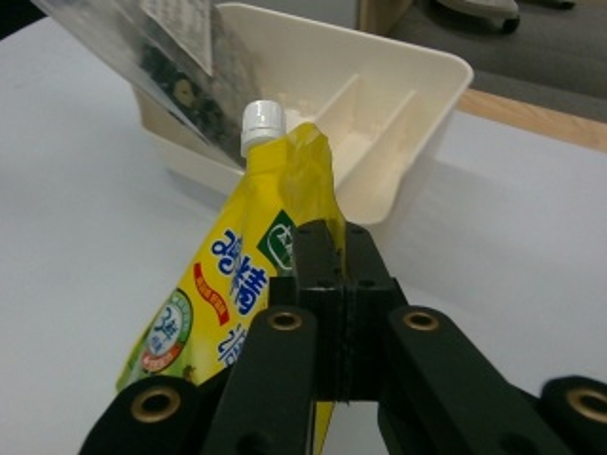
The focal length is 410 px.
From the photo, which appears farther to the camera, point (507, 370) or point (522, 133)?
point (522, 133)

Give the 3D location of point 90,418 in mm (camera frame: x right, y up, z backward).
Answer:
(-125, -112, -237)

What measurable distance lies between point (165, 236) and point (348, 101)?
0.603 ft

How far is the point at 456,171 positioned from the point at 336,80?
0.422 ft

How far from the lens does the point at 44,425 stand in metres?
0.23

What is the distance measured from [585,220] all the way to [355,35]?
225mm

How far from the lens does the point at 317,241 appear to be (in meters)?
0.10

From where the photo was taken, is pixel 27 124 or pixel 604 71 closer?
pixel 27 124

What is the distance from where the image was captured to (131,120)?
0.42 metres

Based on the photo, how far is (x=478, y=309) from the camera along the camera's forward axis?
273mm

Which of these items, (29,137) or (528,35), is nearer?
(29,137)

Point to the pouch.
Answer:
[243, 285]

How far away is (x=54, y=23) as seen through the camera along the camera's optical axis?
0.57 m

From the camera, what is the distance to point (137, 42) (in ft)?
0.73

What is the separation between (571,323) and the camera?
0.869ft

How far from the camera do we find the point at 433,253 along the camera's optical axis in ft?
0.99

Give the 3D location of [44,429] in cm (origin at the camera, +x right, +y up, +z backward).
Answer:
(-15.1, -11.8, -23.4)

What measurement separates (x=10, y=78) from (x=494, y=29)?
1731 mm
